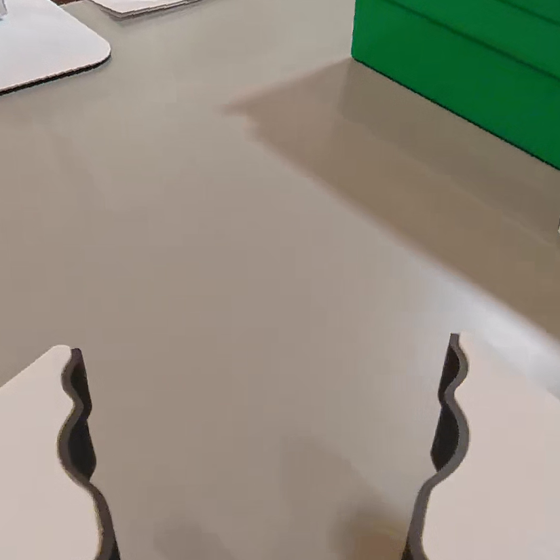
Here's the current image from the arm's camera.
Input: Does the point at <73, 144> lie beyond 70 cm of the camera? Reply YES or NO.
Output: NO.
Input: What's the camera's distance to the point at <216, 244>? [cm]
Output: 31 cm.
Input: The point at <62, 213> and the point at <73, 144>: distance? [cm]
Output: 7 cm.
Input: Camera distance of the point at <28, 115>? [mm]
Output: 385 mm.
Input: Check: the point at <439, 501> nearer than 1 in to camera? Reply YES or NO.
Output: NO.
